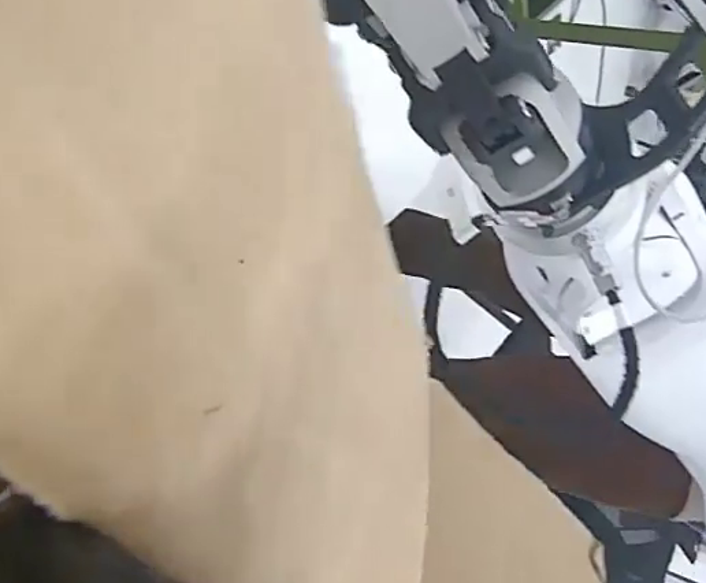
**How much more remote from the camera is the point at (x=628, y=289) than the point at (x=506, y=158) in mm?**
84 mm

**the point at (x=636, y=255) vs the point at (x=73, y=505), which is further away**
the point at (x=636, y=255)

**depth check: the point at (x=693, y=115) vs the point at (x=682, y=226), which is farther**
the point at (x=682, y=226)

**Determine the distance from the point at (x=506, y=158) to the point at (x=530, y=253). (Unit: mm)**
96 mm

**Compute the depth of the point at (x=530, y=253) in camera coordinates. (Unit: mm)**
306 mm

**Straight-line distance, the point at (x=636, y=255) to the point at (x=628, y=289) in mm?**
18 mm

